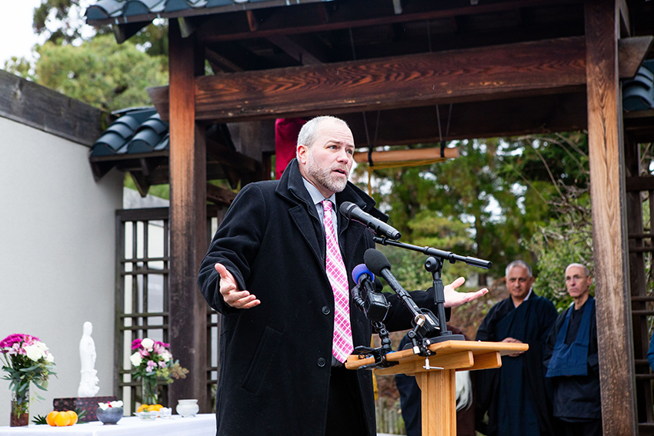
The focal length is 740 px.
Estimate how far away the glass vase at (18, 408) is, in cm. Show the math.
Edge pixels: (24, 390), (22, 426)
True size ≈ 18.6 cm
Size in the image = √((24 − 22)² + (426 − 390)²) = 36 px
Depth = focal length × true size / size in the image = 740 × 18.6 / 36 = 382.3 cm
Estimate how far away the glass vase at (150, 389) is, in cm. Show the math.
Edge pixels: (149, 378), (149, 404)
True size ≈ 16.2 cm
Size in the image = 404 − 378 = 26 px
Depth = focal length × true size / size in the image = 740 × 16.2 / 26 = 461.1 cm
